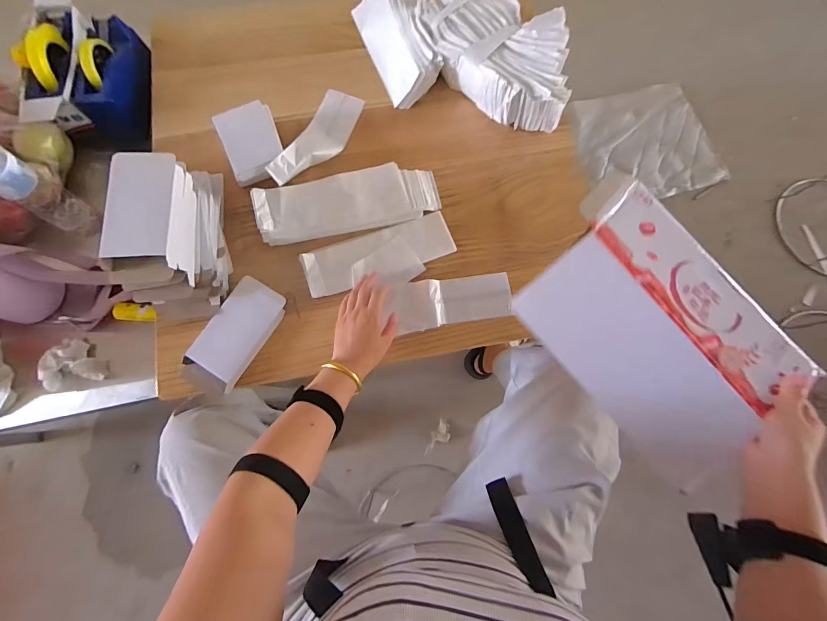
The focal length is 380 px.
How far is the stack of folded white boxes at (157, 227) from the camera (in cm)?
58.1
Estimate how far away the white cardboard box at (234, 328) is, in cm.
60.2
